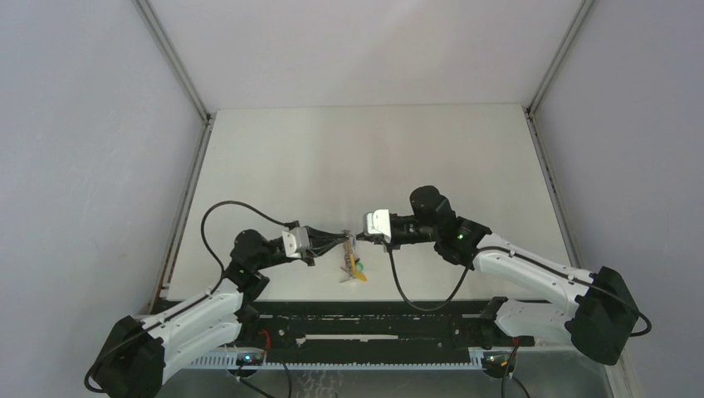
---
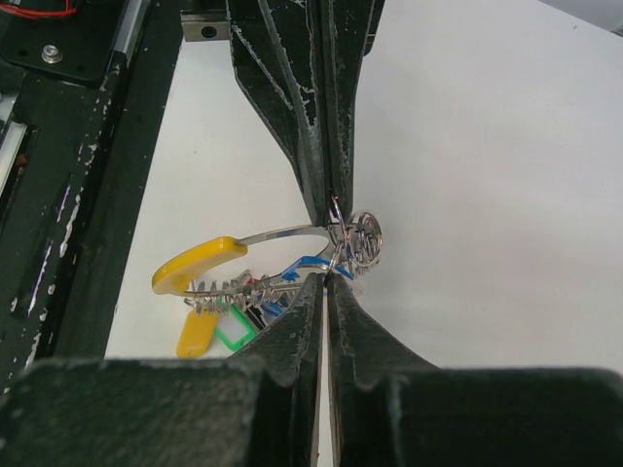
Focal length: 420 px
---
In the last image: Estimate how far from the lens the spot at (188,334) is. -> 30.0 cm
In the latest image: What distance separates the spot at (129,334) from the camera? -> 29.6 cm
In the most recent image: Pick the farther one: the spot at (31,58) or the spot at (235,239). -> the spot at (31,58)
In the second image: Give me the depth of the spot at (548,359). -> 39.6 cm
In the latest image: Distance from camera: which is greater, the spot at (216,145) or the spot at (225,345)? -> the spot at (216,145)
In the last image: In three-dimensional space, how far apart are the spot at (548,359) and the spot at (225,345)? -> 30.9 cm
